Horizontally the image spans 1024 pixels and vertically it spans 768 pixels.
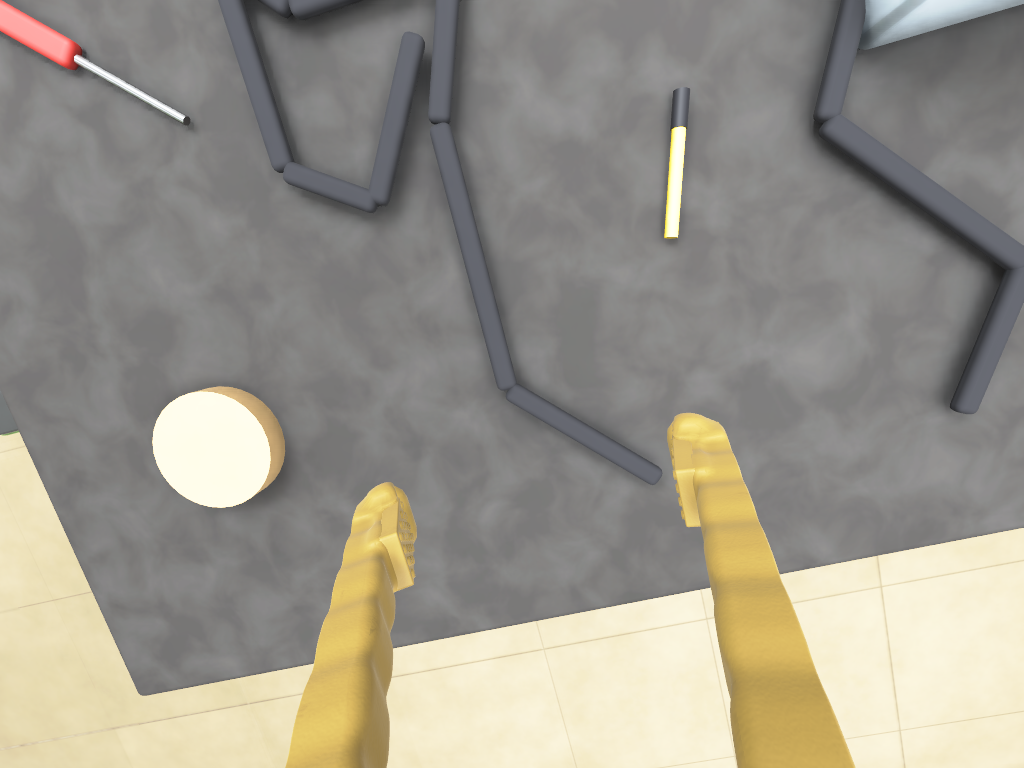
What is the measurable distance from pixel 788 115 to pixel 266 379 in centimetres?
45.2

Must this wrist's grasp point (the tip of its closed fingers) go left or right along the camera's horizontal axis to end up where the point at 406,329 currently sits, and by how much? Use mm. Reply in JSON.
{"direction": "left", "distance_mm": 95}

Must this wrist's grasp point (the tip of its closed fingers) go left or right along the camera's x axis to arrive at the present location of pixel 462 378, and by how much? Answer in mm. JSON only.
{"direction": "left", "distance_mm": 50}

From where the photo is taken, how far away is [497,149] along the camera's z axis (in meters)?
0.339

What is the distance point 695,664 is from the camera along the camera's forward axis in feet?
4.069

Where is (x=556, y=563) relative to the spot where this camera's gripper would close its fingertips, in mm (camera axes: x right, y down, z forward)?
(30, 123, 228)

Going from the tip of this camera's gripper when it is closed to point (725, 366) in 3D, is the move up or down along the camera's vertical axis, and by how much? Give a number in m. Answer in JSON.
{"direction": "up", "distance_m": 0.049}

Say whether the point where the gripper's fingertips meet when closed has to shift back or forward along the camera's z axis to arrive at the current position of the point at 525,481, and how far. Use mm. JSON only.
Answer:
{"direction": "forward", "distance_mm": 216}

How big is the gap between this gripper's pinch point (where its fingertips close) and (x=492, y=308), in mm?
196

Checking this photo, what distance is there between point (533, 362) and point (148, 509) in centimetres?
37.3

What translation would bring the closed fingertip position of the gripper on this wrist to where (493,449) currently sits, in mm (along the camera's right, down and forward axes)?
(-25, 20, 212)

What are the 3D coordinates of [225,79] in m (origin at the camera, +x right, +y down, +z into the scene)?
(-0.216, -0.229, 0.340)

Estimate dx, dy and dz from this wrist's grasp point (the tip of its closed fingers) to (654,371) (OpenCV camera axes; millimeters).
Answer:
(105, -46, 193)

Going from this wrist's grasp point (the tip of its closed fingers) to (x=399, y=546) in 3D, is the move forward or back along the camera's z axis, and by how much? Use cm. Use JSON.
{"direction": "back", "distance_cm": 3.5}

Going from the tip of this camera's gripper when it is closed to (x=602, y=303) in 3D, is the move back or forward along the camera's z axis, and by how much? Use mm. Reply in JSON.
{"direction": "forward", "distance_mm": 186}

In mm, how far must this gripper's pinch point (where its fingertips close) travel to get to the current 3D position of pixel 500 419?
208

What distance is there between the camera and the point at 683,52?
321mm

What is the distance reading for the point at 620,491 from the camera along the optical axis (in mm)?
383

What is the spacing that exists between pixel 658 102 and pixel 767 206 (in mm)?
111

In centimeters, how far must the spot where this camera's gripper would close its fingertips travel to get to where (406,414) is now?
23.3
